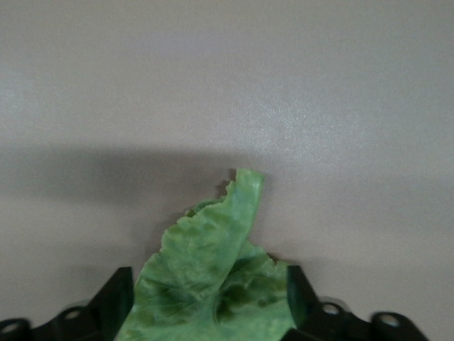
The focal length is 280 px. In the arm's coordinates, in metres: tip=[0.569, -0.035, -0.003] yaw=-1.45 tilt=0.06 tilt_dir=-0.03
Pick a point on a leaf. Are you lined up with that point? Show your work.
Leaf: at (213, 276)
Going straight down, the gripper lands at: (210, 271)
Error right in the picture ≈ 0.002 m
Error up in the picture ≈ 0.003 m
Picture right, in the arm's axes = (cos(yaw), sin(yaw)) = (cos(-1.45), sin(-1.45)) = (0.121, -0.993)
Picture up, in the arm's axes = (-sin(yaw), cos(yaw)) = (0.993, 0.121)
Move = error right × picture right + error up × picture up = 0.002 × (0.121, -0.993) + 0.003 × (0.993, 0.121) = (0.003, -0.002) m
New position = tip + move = (0.569, -0.035) + (0.003, -0.002) = (0.572, -0.037) m
Length of the move = √(0.003² + (-0.002)²) = 0.004 m
Lined up (within 0.02 m)? 0.004 < 0.02, so yes
